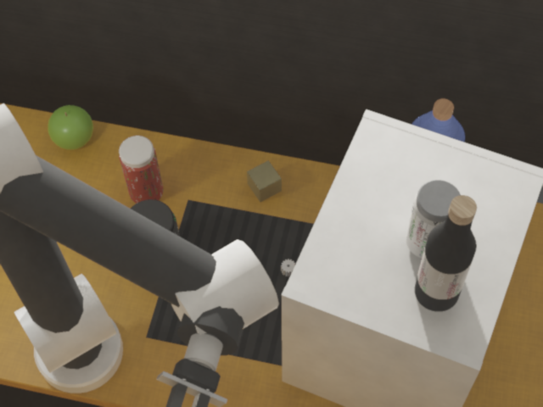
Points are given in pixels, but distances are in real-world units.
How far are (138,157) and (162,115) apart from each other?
67.4cm

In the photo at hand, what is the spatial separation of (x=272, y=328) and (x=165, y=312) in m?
0.18

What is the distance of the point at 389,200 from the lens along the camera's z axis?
1.40 m

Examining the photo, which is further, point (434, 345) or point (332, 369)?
point (332, 369)

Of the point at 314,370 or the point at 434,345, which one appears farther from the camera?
the point at 314,370

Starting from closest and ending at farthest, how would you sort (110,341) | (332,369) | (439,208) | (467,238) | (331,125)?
(467,238) < (439,208) < (332,369) < (110,341) < (331,125)

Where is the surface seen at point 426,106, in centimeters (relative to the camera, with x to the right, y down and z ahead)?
(32.2, -20.2, 207.6)

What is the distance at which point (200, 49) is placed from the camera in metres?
2.08

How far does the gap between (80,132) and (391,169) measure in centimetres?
64.6

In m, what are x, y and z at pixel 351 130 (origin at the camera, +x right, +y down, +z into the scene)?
(0.178, -0.163, 2.213)

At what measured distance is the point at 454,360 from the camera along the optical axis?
50.49 inches

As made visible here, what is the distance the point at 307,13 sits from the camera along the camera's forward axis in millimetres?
1905

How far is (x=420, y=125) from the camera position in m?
1.56

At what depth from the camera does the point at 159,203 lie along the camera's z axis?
165.4 centimetres

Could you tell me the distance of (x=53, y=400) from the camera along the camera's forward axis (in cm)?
238.7

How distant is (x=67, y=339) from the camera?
149.8cm

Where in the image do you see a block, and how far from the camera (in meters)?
(264, 181), 1.765 meters

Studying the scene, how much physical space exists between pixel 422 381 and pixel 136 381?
49.9 centimetres

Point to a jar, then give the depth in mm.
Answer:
[141,169], 1685 mm
